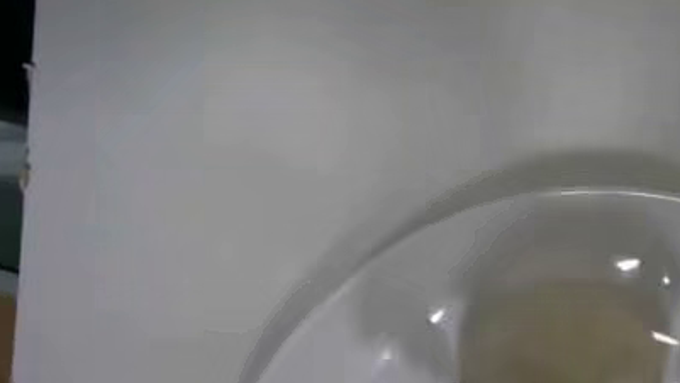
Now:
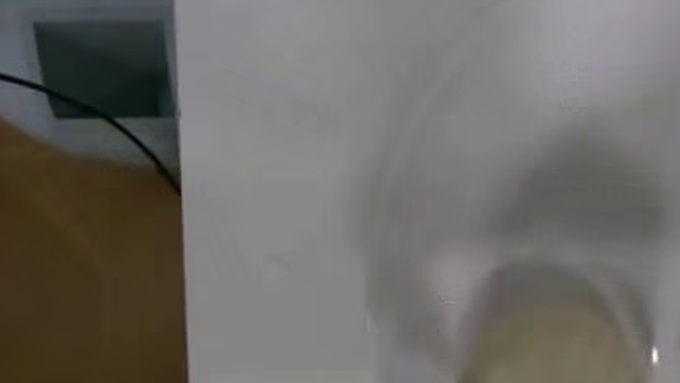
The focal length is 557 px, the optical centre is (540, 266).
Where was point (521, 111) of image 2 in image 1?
[370, 378]
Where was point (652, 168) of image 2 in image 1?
out of view
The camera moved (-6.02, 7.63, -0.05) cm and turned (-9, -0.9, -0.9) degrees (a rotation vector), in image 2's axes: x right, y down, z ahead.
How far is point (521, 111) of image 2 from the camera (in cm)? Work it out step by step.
Match in image 1: (370, 378)
Lens distortion: small
With the camera's turn undone = (370, 378) rotated by (9, 0.9, 0.9) degrees = (382, 286)
Disparity in y = 286 - 111 = 175 px
Pixels from centre = 286 - 266 = 20 px
Depth = (focal length × move down - pixels from centre × move ahead) / disparity = (557 × 7.63 - 20 × (-0.05)) / 175 = (4249.91 - (-1)) / 175 = 4250.91 / 175 = 24.3 cm
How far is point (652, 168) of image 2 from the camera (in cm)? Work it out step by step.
Match in image 1: out of view, so can't triangulate
Depth ≈ 24.5 cm
